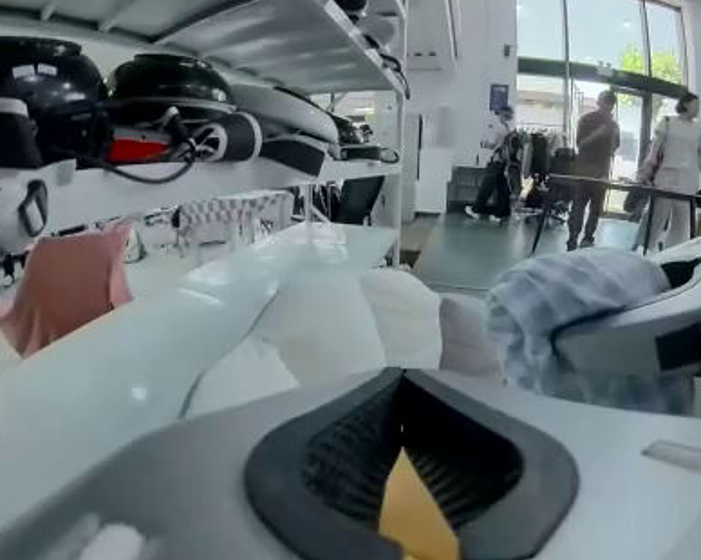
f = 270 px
Point <586, 64> has a depth from the camera of 2.54 m.
The distance from the camera to point <421, 13> is 1.91 m.
The distance from the camera to point <299, 42> is 0.68 m.
In camera coordinates, point <196, 210> has a depth of 2.24 m.
Measured from the camera, the farther of point <286, 13> and point <613, 84> is point <613, 84>.
Along the camera's viewing axis, point <286, 353> is 0.42 m out.
